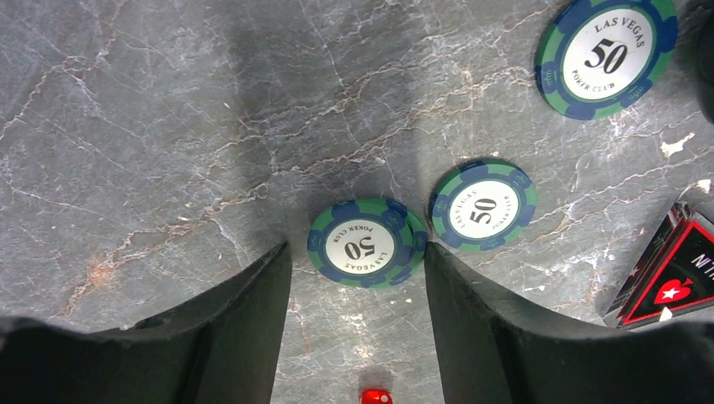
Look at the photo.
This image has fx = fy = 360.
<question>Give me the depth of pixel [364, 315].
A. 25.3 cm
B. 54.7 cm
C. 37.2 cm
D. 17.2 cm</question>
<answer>D. 17.2 cm</answer>
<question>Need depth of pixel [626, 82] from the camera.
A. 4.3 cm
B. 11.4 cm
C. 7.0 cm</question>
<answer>B. 11.4 cm</answer>
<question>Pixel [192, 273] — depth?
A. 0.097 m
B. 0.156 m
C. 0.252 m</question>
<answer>B. 0.156 m</answer>
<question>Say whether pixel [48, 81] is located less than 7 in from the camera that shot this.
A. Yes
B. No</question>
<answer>A. Yes</answer>
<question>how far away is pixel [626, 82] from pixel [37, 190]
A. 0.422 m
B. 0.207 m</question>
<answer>B. 0.207 m</answer>
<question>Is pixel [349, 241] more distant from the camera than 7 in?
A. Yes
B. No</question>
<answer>B. No</answer>
